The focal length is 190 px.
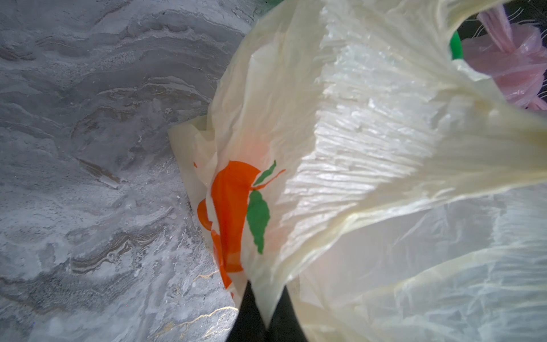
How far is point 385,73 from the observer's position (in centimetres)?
6.9

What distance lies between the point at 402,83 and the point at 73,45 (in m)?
0.346

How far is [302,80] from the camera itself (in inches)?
2.73

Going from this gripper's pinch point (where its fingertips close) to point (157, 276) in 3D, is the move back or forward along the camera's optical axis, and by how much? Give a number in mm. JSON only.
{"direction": "forward", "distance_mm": 126}

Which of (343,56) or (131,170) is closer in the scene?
(343,56)

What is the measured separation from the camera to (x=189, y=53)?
0.927ft

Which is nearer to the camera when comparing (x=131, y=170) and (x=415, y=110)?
(x=415, y=110)

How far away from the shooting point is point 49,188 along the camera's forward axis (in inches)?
7.93

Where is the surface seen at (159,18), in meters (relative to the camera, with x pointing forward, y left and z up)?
(0.276, 0.159, 0.194)

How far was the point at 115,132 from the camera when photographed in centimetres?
23.1

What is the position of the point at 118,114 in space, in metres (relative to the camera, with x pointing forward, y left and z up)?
(0.236, 0.187, 0.054)

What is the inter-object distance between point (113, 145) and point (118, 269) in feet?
0.433

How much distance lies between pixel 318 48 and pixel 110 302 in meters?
0.290

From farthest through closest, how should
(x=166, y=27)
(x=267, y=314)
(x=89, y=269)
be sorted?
(x=166, y=27) > (x=89, y=269) > (x=267, y=314)

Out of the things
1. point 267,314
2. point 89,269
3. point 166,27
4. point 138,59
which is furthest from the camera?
point 166,27

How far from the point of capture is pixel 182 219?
0.240m

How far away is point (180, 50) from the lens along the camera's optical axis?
0.914 feet

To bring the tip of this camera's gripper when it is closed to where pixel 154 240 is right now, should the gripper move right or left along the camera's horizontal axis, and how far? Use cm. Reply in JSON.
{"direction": "left", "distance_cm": 13.6}

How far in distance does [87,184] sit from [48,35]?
17.3 centimetres

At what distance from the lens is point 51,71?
21.9cm

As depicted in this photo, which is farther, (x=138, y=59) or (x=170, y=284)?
(x=138, y=59)

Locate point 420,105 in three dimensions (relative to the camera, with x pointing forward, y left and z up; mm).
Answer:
(70, -55, 19)

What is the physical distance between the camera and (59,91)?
218mm

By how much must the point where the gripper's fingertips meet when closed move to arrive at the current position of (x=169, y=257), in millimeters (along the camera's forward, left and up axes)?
(133, 119, -56)

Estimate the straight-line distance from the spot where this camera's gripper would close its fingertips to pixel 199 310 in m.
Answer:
0.197

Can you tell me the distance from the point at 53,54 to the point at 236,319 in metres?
0.334

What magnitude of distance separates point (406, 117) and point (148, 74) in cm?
29.8
